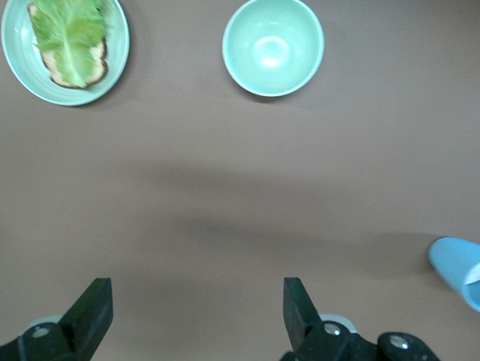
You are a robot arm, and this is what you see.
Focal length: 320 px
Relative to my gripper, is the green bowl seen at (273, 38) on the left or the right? right
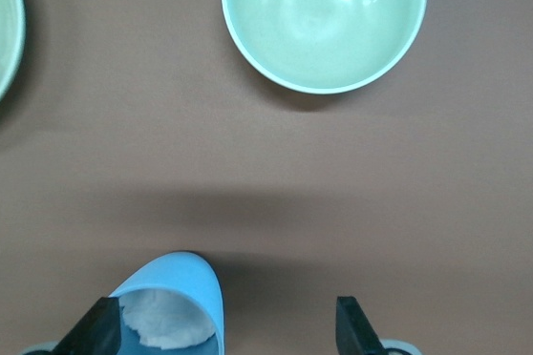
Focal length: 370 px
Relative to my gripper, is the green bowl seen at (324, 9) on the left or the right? right
